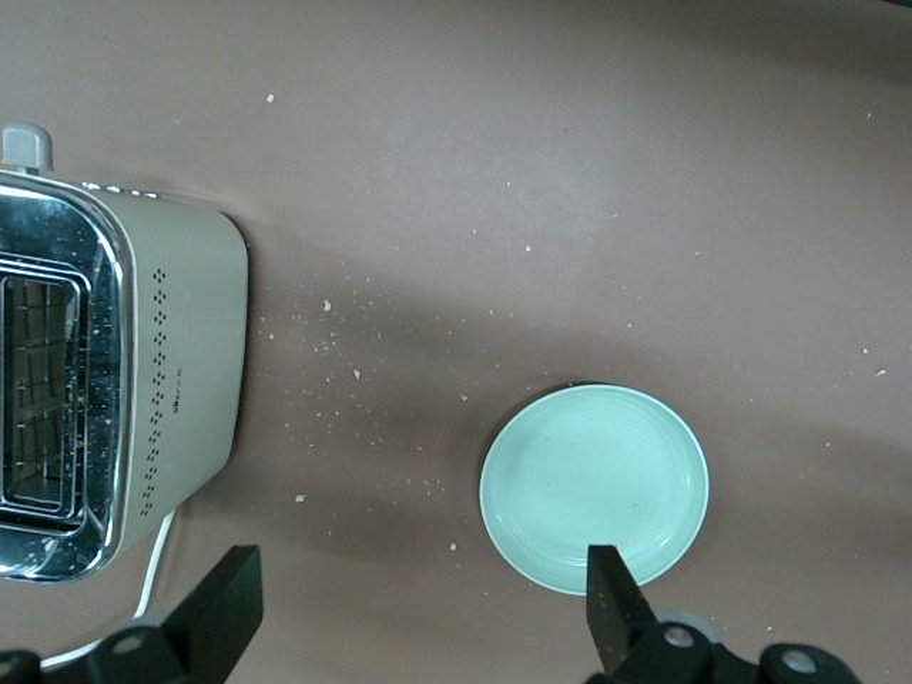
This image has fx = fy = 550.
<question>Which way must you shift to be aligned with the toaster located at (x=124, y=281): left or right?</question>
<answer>left</answer>
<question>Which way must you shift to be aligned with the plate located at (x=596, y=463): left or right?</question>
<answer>right</answer>
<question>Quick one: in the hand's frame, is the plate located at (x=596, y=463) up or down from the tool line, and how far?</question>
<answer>2.8 in down</answer>
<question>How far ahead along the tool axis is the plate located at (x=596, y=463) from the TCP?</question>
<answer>13.0 in</answer>
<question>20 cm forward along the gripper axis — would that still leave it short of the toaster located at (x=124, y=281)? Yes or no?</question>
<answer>no</answer>
